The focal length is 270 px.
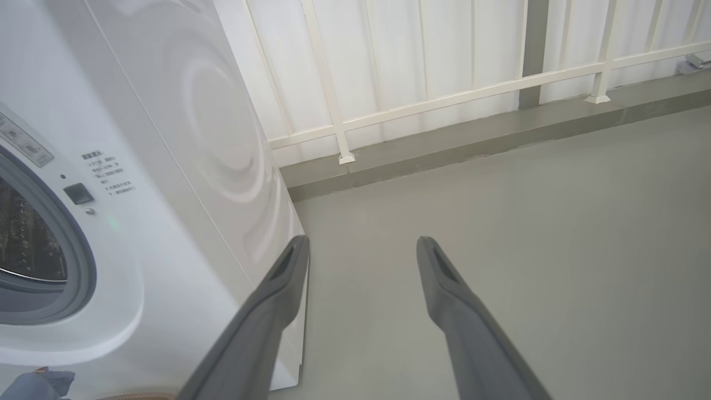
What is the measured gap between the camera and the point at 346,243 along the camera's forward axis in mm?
900

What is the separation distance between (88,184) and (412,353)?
22.31 inches

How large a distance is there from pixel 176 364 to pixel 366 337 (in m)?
0.354

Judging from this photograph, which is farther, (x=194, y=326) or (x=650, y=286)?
(x=650, y=286)

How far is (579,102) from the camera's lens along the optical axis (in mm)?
1237

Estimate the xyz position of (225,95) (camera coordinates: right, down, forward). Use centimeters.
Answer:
(-23.9, -23.1, 50.1)

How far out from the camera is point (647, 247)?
1.990 feet

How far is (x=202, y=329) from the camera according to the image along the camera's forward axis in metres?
0.394

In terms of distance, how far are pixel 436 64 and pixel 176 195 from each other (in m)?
1.180

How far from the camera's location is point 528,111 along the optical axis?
1.288 meters

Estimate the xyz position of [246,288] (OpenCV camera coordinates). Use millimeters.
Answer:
(-164, 103, 410)

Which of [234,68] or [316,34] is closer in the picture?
[234,68]

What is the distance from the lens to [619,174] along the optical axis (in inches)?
33.68

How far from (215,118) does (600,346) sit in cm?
76.8

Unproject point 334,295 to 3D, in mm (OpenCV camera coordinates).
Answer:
(-54, 199, 719)

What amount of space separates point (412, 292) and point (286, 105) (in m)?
0.939

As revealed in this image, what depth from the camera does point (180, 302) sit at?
361mm

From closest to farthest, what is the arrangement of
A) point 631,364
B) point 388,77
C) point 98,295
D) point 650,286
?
point 98,295
point 631,364
point 650,286
point 388,77

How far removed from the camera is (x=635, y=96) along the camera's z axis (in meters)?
1.155

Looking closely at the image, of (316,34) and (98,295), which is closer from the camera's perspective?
(98,295)

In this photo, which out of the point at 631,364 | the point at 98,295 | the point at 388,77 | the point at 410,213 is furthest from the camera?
the point at 388,77

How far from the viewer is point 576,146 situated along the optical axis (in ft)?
3.500

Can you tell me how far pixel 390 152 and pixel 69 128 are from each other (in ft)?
3.695
